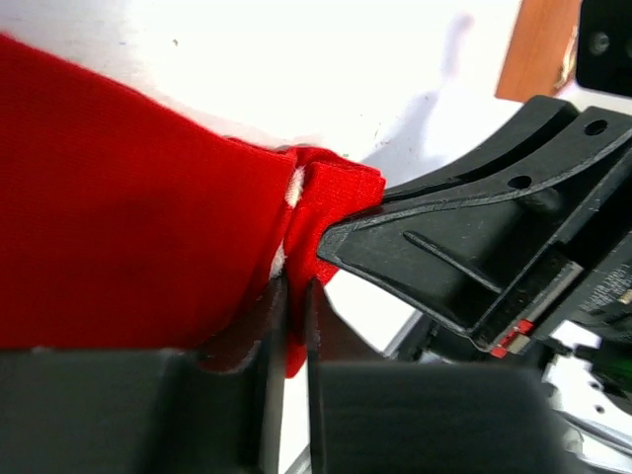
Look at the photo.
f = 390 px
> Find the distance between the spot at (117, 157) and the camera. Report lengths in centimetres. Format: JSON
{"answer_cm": 8.3}
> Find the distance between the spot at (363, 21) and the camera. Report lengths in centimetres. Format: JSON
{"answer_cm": 15.0}
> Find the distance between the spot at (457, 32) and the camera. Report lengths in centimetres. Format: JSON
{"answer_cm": 23.9}
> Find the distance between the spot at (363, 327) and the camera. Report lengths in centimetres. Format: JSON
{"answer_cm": 29.6}
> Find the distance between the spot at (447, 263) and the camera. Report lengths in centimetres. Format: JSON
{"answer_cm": 15.7}
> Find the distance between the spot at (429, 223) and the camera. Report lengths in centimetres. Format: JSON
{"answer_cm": 14.9}
